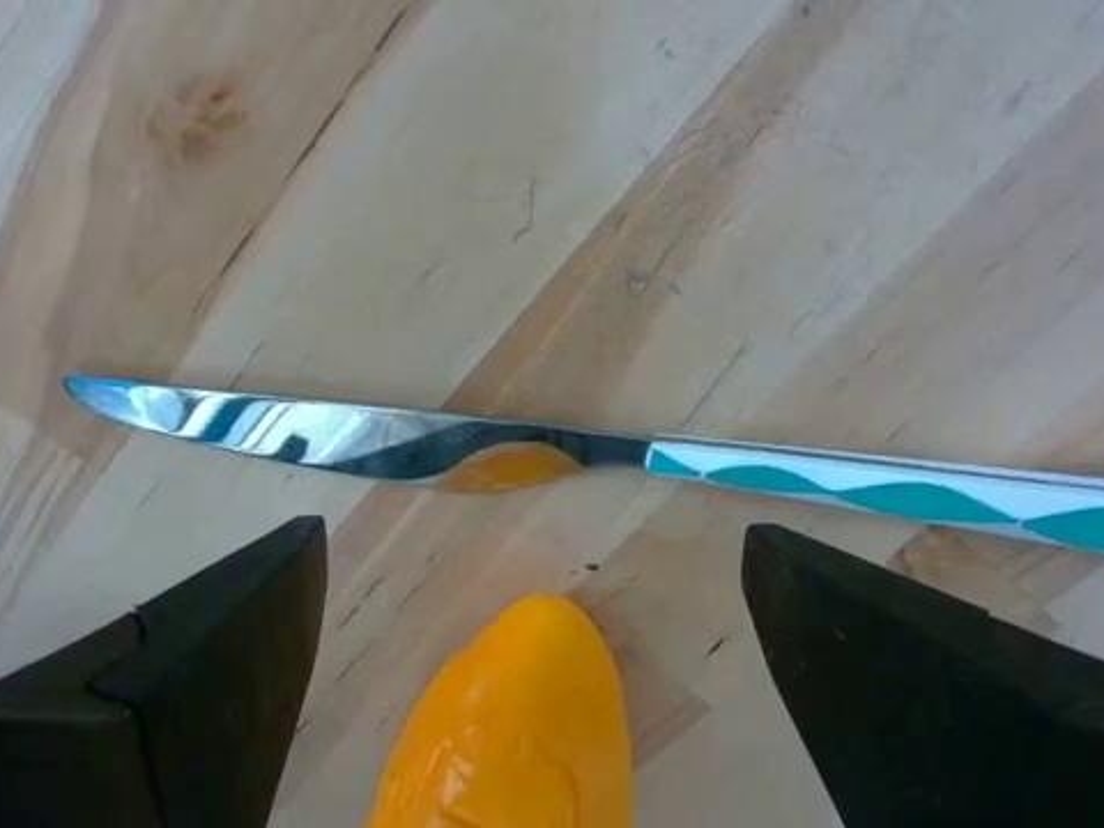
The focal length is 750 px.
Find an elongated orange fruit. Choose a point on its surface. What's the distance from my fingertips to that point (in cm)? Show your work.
Where the fingertips would meet: pixel (538, 551), depth: about 11.0 cm
Elongated orange fruit: pixel (504, 718), depth: about 12.5 cm
Forward = object depth - fingertip depth = 12.5 - 11.0 = 1.5 cm
Right of the fingertips: about -0.4 cm
Down from the fingertips: about 3.1 cm
Total distance = sqrt(forward^2 + right^2 + down^2) = sqrt(1.5^2 + (-0.4)^2 + 3.1^2) = 3.5 cm
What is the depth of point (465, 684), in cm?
13.4
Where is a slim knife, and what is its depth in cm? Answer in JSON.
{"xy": [649, 456], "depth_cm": 14.3}
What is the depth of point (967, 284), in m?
0.137
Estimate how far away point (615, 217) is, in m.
0.133
